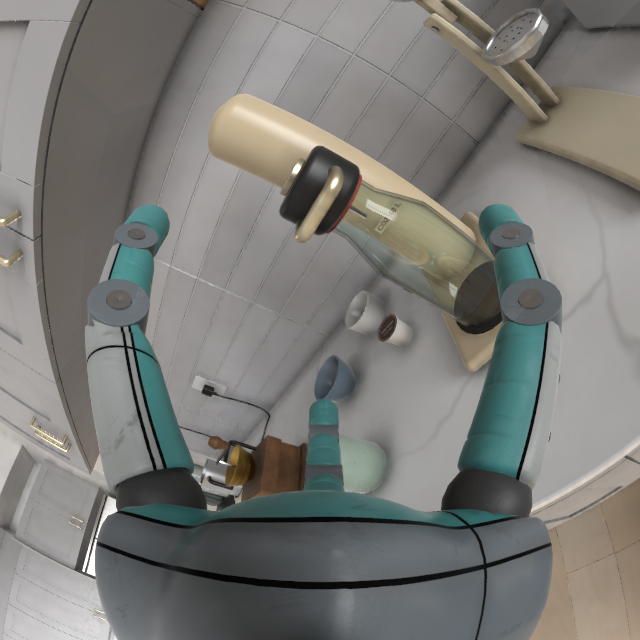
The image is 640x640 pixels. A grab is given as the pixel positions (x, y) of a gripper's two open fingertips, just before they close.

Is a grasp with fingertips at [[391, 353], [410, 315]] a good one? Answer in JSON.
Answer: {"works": true}

